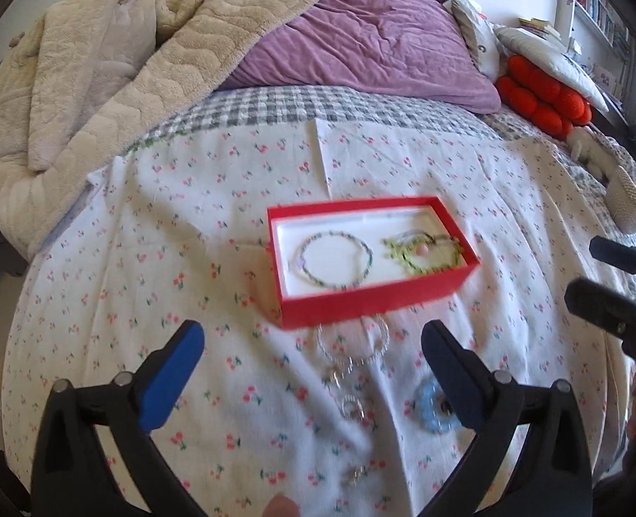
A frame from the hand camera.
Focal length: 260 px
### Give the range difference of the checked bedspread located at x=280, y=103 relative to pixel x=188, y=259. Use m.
Roughly 0.138 m farther from the camera.

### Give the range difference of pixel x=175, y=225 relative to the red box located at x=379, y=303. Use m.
Roughly 0.042 m farther from the camera.

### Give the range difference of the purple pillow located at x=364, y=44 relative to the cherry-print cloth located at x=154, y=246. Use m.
Roughly 0.199 m farther from the camera.

